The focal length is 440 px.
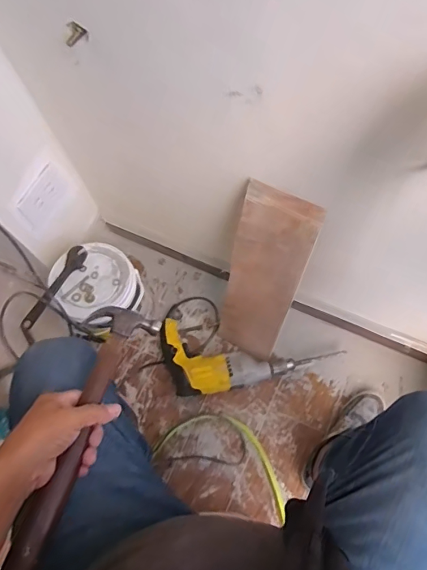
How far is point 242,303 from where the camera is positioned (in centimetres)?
91.5

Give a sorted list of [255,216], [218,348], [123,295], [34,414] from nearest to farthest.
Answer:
[34,414] → [255,216] → [123,295] → [218,348]

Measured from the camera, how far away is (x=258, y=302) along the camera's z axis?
89.3 centimetres

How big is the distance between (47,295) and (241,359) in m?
0.43

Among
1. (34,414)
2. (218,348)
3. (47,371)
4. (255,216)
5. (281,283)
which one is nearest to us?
(34,414)

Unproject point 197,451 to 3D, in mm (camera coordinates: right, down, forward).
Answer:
(-30, 376, 988)

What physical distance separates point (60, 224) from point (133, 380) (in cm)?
38.7

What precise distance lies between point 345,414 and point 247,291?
374 mm

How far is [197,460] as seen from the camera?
984 millimetres

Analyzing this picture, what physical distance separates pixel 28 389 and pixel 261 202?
1.425ft

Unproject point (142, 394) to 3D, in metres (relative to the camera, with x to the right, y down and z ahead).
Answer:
(-0.158, 0.258, 1.050)

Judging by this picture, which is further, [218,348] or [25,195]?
[218,348]

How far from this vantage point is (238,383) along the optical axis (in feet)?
3.24

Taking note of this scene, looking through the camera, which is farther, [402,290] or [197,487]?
[197,487]

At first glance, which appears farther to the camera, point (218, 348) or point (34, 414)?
point (218, 348)

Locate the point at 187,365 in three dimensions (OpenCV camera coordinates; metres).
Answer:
(-0.053, 0.182, 0.996)

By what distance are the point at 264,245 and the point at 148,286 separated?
1.426 feet

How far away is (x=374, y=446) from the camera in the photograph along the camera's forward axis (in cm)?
54.5

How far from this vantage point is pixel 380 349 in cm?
99.8

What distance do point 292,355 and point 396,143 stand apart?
644 mm

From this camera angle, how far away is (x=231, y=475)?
969 mm

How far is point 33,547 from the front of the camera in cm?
47.3

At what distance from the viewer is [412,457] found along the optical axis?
0.50 metres
